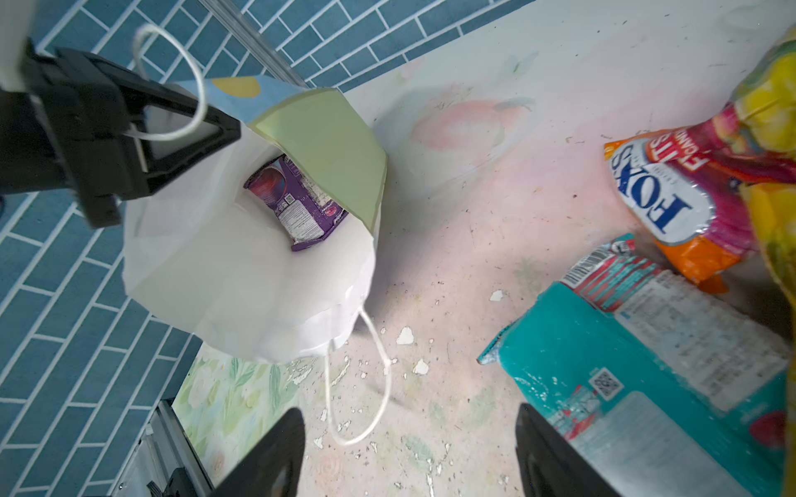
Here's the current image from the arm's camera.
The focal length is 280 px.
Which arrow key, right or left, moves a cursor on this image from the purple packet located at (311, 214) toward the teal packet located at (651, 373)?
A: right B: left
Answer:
A
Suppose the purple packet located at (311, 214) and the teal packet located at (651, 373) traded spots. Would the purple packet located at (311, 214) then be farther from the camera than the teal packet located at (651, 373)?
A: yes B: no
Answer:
B
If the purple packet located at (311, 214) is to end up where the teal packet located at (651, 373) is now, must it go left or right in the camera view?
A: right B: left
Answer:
A
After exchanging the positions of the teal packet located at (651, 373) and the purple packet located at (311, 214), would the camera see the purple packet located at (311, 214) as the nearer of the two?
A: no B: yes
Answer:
B
